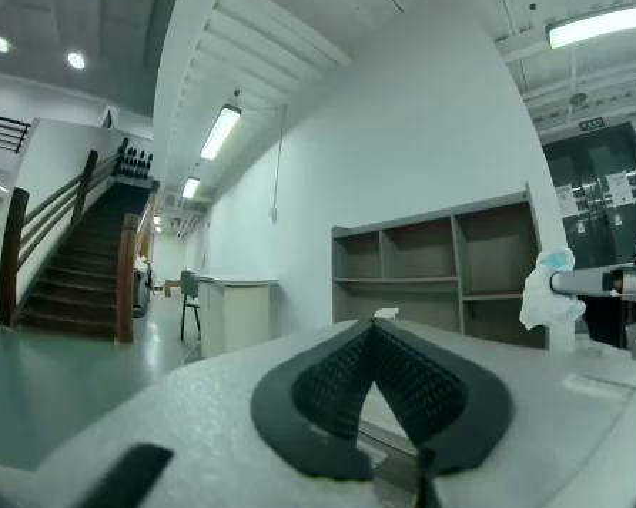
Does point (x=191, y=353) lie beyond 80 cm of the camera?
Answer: Yes.
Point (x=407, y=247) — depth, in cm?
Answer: About 88.8 cm.
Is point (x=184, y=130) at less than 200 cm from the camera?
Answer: No.
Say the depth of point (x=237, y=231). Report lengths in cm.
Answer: About 283.4 cm.
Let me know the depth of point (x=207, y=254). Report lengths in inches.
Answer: About 174.1 in.
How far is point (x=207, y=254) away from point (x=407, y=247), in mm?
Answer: About 4434 mm.
